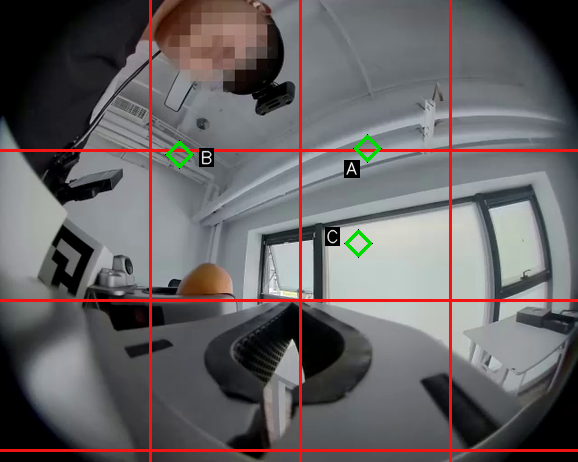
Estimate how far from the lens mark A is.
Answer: about 2.4 feet
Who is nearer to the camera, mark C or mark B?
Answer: mark C
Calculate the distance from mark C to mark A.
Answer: about 2.8 feet
